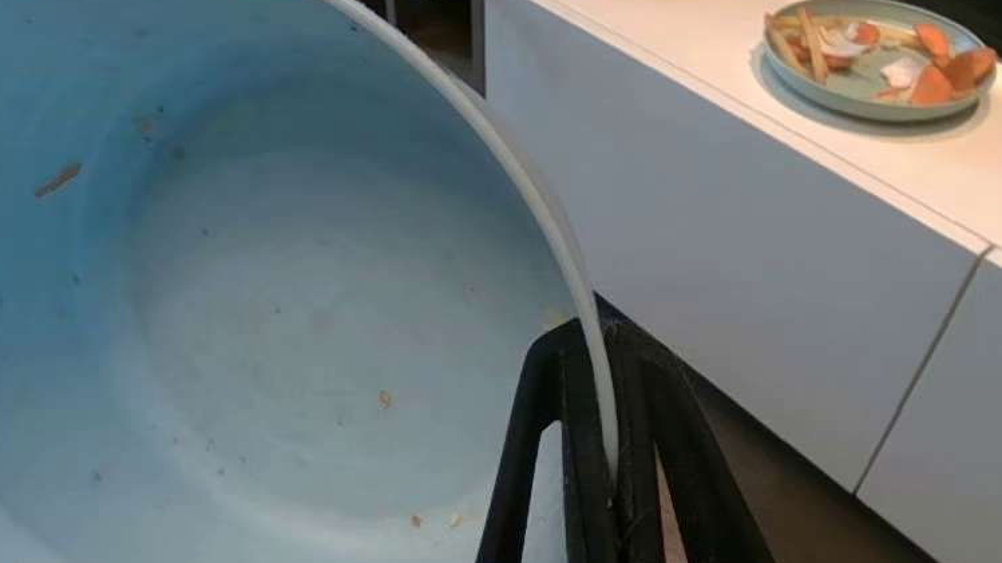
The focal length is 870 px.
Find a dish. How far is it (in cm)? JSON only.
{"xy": [898, 67], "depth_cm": 76.4}
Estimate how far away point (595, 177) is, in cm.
92.2
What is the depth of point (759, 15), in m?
0.849
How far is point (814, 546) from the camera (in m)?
0.929
